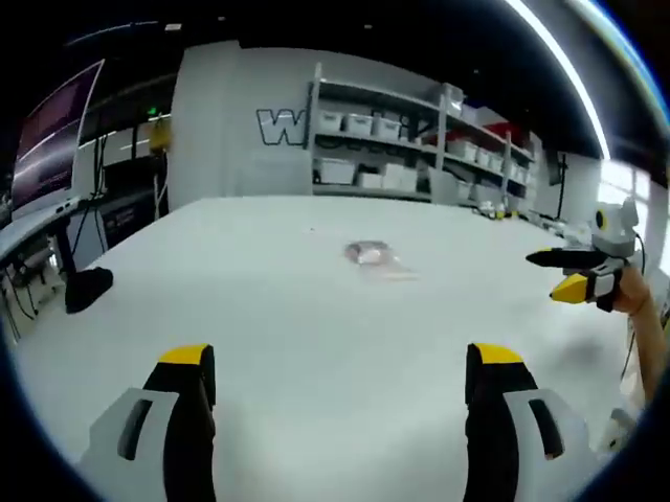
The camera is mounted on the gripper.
Would you say point x=511, y=144 sits under 5 m away from the camera? (yes/no)
Answer: yes
Point x=287, y=82 is how far from the camera?
Answer: The depth is 2.06 m.
What's the camera depth reading for point x=302, y=359?
Answer: The camera is 0.16 m from point x=302, y=359.
How far away does point x=280, y=103 sit from the point where this was shot?
Answer: It's 2.15 m away.
How far is point x=302, y=359 to point x=428, y=91?
Answer: That's roughly 3.42 m.
I want the one farther from the camera, point x=194, y=223 or point x=428, y=91.
Answer: Point x=428, y=91.
